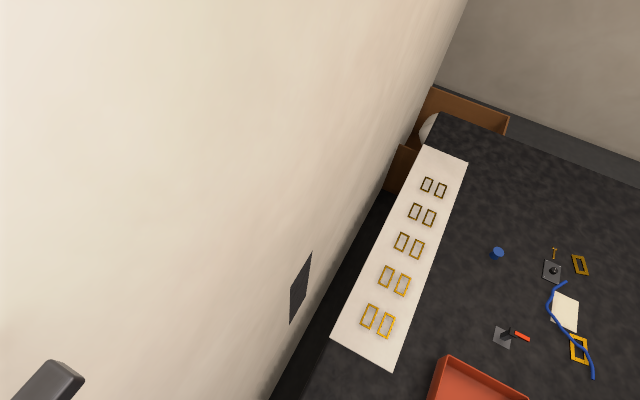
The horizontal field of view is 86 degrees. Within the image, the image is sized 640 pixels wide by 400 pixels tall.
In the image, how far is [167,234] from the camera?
27.1 cm

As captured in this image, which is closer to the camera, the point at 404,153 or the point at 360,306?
the point at 360,306

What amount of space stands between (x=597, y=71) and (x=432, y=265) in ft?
7.96

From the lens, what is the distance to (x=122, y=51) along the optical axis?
0.17m

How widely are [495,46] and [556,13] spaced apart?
1.476 ft

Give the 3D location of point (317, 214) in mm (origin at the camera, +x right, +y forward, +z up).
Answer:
(-6, 788, -33)

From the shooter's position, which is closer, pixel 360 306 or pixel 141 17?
pixel 141 17

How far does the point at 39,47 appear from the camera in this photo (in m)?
0.13

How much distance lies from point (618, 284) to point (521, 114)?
2.15 meters

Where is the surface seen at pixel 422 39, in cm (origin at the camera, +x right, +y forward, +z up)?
(32.4, 108.4, 50.7)

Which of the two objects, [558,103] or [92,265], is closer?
[92,265]

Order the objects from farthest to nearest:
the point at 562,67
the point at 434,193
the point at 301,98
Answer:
the point at 562,67 > the point at 434,193 > the point at 301,98

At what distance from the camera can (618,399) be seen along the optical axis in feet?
3.98

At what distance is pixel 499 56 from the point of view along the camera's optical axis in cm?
291.1

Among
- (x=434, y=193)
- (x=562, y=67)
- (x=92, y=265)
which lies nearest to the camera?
(x=92, y=265)

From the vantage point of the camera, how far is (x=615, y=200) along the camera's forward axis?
173.1 centimetres

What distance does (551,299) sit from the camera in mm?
1390

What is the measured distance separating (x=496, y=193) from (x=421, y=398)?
1026mm

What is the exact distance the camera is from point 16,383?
0.650ft

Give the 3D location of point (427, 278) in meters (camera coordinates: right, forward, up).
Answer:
(0.442, 1.411, -0.323)

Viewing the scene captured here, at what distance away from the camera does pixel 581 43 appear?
2.58 meters

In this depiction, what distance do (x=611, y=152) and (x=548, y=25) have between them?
1.31 metres

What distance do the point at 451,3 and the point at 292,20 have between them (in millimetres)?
1370
